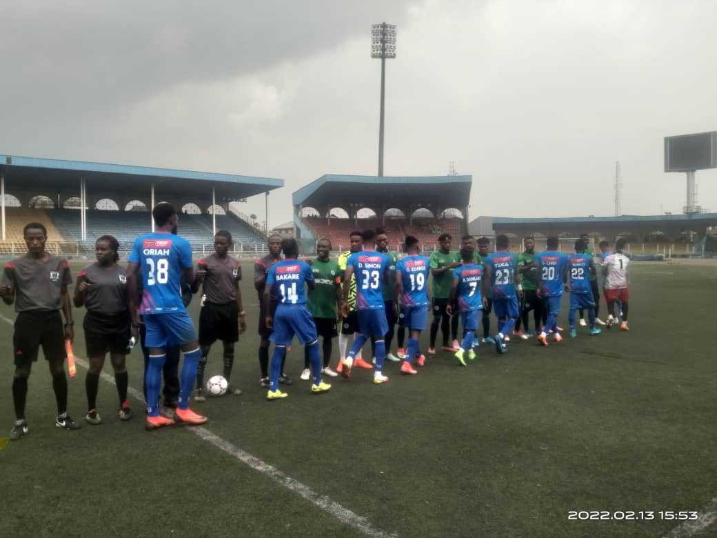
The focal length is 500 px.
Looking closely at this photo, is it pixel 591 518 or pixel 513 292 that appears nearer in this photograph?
pixel 591 518

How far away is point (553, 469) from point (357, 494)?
1.54m

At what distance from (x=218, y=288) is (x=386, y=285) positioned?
107 inches

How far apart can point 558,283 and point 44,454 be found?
314 inches

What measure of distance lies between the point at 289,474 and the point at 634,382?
4.67 meters

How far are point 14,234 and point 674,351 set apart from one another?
48.7 metres

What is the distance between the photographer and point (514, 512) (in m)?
3.20

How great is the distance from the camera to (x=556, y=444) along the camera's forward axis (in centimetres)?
429

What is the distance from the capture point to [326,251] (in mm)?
6691

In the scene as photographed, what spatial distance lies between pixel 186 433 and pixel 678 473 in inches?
161

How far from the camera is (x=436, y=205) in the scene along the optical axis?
56000 millimetres

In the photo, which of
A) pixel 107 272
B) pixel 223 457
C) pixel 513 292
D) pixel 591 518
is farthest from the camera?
pixel 513 292

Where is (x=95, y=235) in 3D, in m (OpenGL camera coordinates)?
(-23.95, 3.05, -45.50)

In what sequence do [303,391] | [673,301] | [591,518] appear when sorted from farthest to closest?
[673,301], [303,391], [591,518]

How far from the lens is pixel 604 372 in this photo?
6.75 m

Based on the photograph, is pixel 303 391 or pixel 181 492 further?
pixel 303 391

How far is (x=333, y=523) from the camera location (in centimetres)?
309

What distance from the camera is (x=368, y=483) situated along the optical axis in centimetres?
361

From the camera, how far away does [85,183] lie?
47312 mm

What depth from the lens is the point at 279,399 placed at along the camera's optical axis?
18.6ft

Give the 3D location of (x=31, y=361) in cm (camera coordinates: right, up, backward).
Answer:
(-305, -86, -466)

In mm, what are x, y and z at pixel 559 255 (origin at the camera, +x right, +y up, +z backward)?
(3620, 242, -9000)

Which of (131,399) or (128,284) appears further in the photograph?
(131,399)
